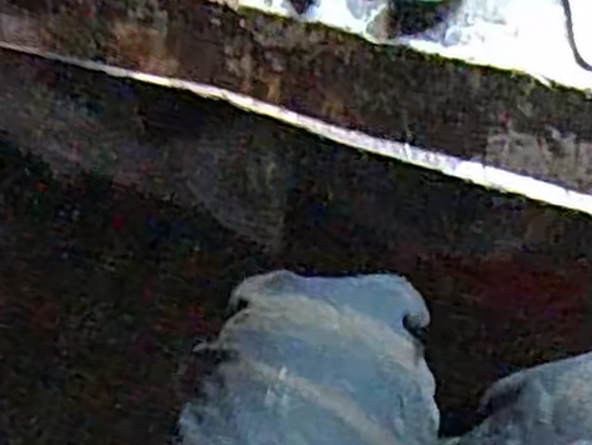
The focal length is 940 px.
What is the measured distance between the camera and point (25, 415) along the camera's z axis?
0.94 metres

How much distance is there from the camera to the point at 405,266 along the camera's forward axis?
66.4 cm

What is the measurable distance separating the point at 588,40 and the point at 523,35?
31 mm

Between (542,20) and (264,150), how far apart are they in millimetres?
220

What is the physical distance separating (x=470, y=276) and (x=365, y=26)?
25.1 centimetres

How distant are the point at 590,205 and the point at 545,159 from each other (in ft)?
0.11

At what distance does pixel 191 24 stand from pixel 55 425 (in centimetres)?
56.5

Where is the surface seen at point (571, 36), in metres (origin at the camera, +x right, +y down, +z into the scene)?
(0.134, -0.090, 0.460)

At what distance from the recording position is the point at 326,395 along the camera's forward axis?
0.41 m

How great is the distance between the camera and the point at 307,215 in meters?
0.65

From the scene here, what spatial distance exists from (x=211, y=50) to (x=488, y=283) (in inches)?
10.67

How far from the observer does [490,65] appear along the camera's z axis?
45.9 centimetres

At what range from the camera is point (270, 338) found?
1.429ft

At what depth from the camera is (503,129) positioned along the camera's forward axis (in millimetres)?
490

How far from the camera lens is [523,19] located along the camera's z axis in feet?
1.53

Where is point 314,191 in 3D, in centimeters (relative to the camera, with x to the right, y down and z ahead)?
(1.3, -2.0, 64.3)

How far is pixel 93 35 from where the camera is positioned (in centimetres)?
53.4

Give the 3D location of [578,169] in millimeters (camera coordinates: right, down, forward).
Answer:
(146, -27, 485)
